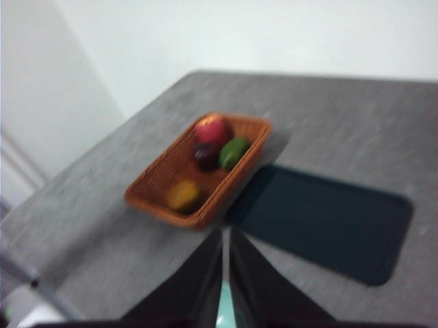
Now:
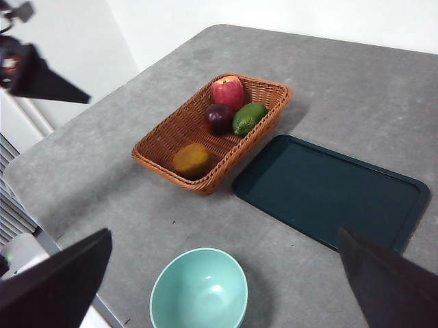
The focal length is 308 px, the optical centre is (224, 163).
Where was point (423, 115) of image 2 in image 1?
[394, 134]
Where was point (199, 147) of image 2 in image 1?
[189, 183]
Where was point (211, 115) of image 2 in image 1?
[198, 153]
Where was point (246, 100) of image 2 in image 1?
[230, 136]
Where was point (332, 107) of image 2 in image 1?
[310, 135]
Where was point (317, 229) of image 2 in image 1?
[311, 250]
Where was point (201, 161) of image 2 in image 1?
[193, 196]
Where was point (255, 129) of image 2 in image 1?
[241, 161]
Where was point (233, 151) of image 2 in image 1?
[223, 184]
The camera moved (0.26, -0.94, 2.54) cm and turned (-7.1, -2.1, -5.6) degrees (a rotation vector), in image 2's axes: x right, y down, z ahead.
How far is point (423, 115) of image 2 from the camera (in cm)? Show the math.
Same point in image 1: (394, 134)
Lens distortion: small
Corrected for the turn = (394, 134) rotated by (7.1, 2.1, 5.6) degrees = (416, 112)
Disparity in x = 416 - 423 = -7 px, too small to triangulate
Depth: about 55.4 cm
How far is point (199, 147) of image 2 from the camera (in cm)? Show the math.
Same point in image 1: (189, 183)
Lens distortion: small
Corrected for the turn = (189, 183) rotated by (7.1, 2.1, 5.6) degrees = (200, 142)
Disparity in y = 142 - 147 = -5 px, too small to triangulate
Depth: about 54.5 cm
